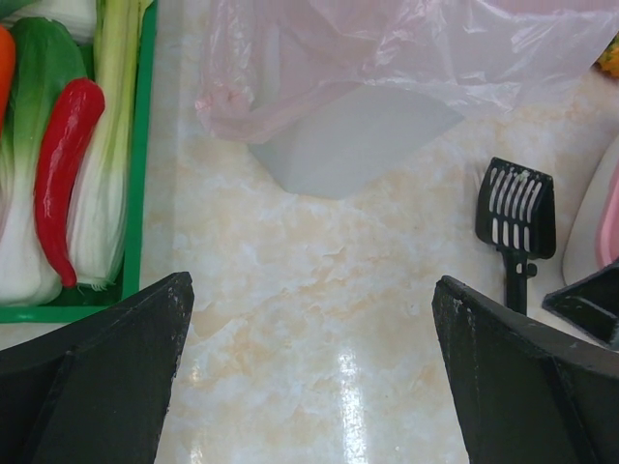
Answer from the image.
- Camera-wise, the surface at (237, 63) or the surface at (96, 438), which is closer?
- The surface at (96, 438), I think.
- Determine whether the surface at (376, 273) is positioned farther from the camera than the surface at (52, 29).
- Yes.
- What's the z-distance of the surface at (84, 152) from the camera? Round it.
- 33 centimeters.
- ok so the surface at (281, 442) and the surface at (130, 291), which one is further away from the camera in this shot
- The surface at (281, 442), I'd say.
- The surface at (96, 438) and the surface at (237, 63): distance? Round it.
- roughly 27 centimeters
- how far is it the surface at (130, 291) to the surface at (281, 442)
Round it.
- ~19 centimeters
